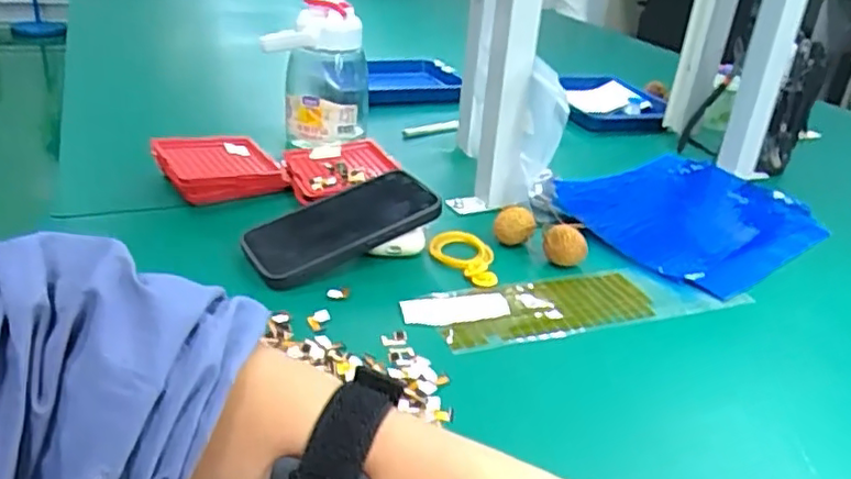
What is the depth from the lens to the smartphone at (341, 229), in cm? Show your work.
Edge pixels: (253, 268), (433, 191)
Physical size across the view ≈ 16.2 cm
Size in the image = √((433 − 253)² + (268 − 191)²) = 196 px
Focal length ≈ 680 px
Distance from the camera = focal length × physical size / size in the image = 680 × 16.2 / 196 = 56.2 cm
